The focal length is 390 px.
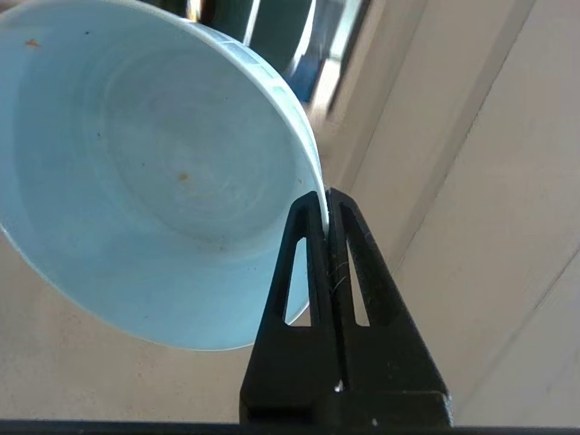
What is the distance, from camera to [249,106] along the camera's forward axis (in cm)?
12.4

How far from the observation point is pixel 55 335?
51.3cm

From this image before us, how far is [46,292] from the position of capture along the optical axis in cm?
57.1

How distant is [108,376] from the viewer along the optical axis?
0.483 meters

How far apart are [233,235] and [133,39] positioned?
7.3 centimetres

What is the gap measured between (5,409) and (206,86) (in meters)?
0.476

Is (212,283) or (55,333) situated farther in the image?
(55,333)

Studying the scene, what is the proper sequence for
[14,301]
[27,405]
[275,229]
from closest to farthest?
[275,229] < [27,405] < [14,301]

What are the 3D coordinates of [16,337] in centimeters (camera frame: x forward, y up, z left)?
(49.1, -15.5, 35.4)

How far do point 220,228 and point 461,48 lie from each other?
45.7cm

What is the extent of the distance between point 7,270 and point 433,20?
69.4 cm

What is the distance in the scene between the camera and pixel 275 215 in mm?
140

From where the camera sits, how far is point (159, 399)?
0.476 m

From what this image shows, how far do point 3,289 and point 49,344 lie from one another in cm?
12.6

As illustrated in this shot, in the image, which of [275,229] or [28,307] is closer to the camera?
[275,229]

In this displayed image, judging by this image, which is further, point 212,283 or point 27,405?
point 27,405

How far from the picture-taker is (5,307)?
0.525 metres

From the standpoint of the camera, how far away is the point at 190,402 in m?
0.486

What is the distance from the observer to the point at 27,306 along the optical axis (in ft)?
1.771

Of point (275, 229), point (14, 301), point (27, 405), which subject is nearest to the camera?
point (275, 229)

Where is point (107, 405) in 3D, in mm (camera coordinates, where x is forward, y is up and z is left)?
(448, -221, 215)

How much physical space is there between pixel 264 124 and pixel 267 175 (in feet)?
0.057

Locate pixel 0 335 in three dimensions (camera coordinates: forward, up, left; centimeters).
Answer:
(48.8, -15.1, 37.1)
